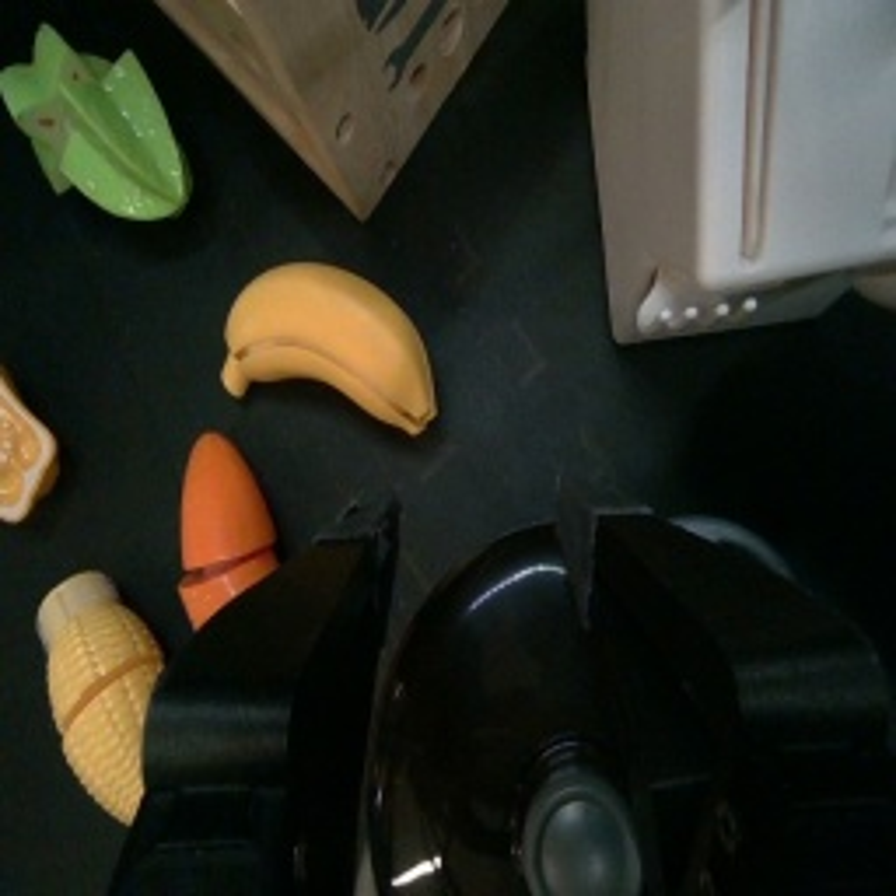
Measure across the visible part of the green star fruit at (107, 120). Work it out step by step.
Physical size ≈ 5.6 cm
Edges: (36, 156), (154, 97)
Size in the image = √((154 − 36)² + (156 − 97)²) = 132 px
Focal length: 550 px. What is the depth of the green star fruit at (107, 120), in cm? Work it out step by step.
Distance from the camera = focal length × physical size / size in the image = 550 × 5.6 / 132 = 23.3 cm
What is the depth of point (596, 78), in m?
0.20
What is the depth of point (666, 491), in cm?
19.5
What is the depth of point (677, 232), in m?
0.12
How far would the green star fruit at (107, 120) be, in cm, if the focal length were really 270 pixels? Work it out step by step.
Distance from the camera = focal length × physical size / size in the image = 270 × 5.6 / 132 = 11.5 cm
